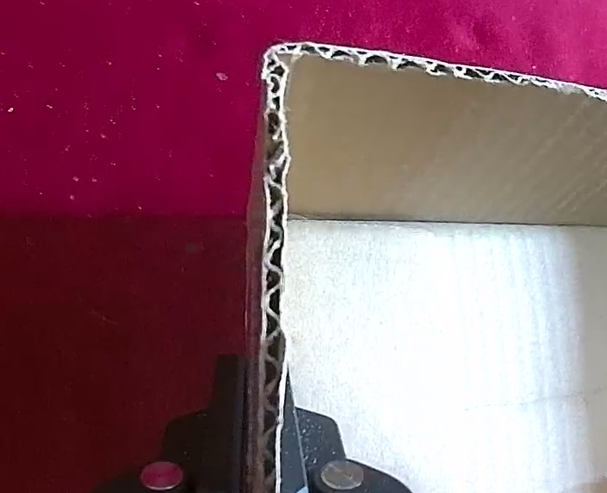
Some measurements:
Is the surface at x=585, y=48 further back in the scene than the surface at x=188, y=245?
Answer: yes
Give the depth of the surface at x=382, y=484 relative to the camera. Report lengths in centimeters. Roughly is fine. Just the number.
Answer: 8
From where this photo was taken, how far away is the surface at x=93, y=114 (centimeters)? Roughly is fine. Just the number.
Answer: 15
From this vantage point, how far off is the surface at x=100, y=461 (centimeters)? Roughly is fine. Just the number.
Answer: 12
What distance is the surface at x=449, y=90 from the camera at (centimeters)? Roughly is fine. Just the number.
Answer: 10
